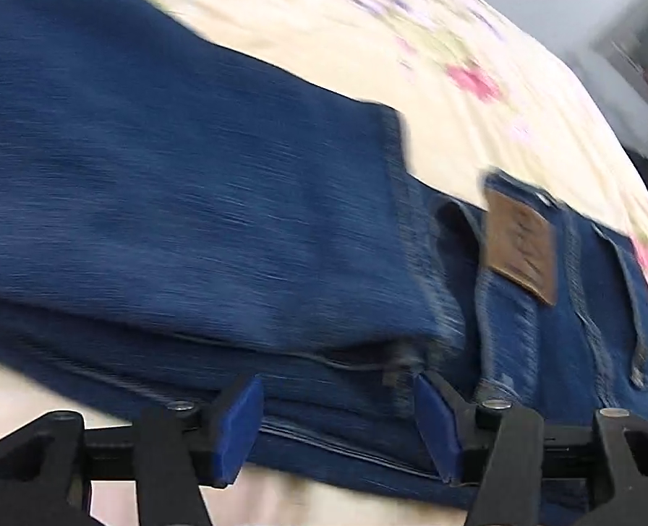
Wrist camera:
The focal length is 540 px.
Pixel (184, 389) has a depth from the camera of 7.1in.
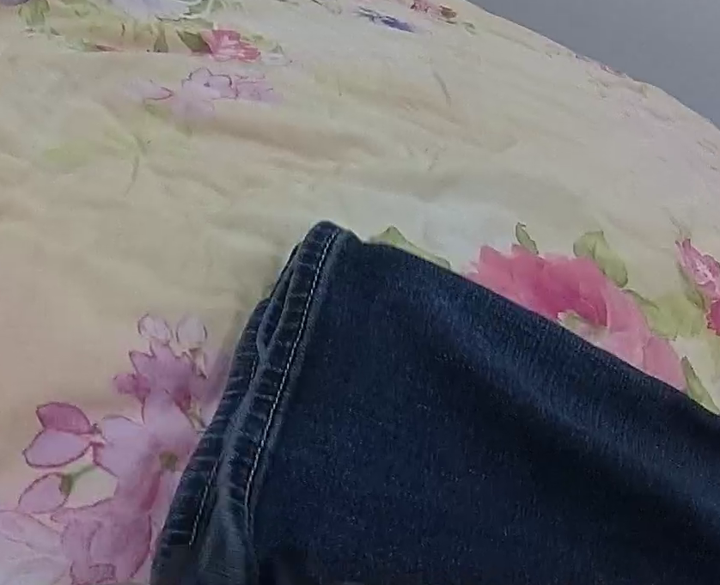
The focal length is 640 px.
Pixel (495, 135) has a depth from the camera of 18.3in.
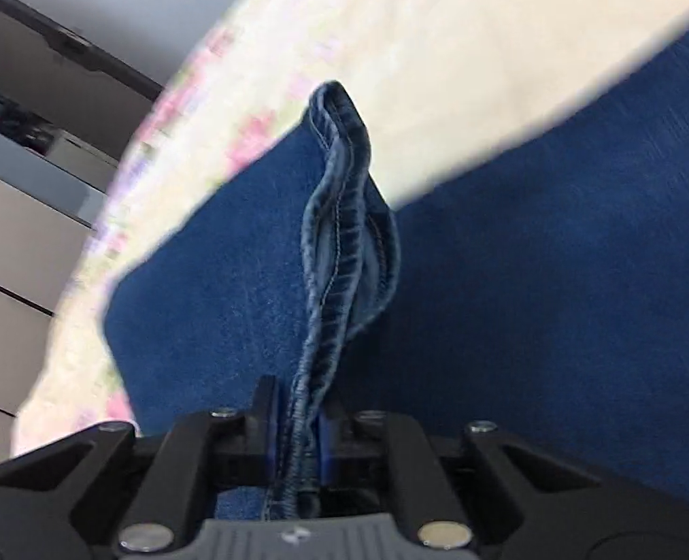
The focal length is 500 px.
Pixel (634, 286) has a depth from the camera of 6.4in.
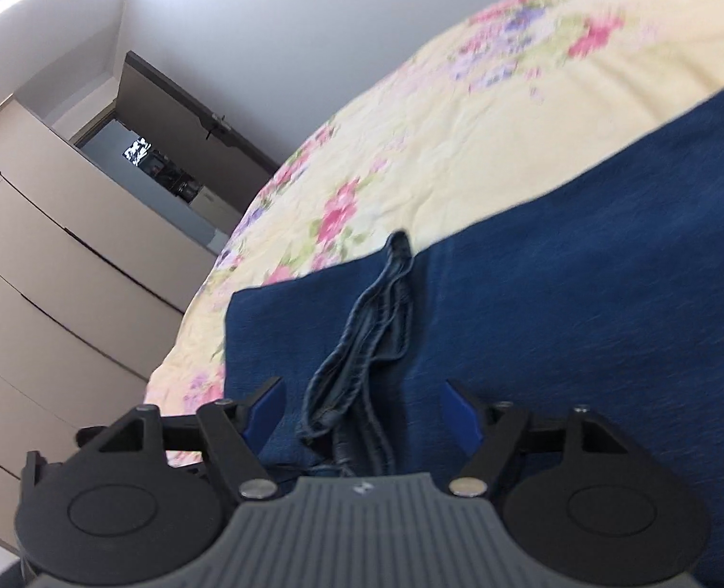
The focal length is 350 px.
Pixel (267, 65) has a depth from the camera of 80.0in.
